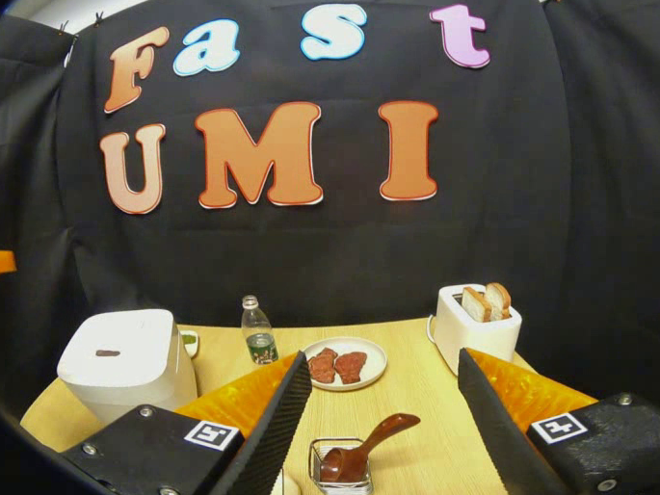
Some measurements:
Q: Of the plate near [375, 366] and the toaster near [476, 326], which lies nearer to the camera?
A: The toaster.
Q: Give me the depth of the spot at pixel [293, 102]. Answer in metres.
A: 0.730 m.
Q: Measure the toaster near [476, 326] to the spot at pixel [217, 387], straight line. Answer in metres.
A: 0.535 m.
